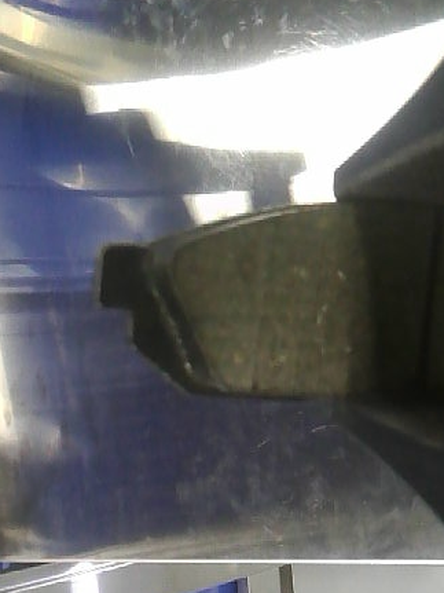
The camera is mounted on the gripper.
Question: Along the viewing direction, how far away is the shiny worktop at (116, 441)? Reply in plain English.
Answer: Its depth is about 489 millimeters.

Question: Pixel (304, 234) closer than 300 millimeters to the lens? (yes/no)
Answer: Yes.

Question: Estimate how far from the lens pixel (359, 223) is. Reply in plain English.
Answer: It's about 111 millimeters away.

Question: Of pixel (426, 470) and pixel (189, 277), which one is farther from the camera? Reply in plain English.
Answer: Probably pixel (189, 277).

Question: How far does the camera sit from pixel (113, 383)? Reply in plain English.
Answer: Depth: 497 millimeters.

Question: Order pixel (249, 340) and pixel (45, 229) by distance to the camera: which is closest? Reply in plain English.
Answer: Closer: pixel (249, 340)

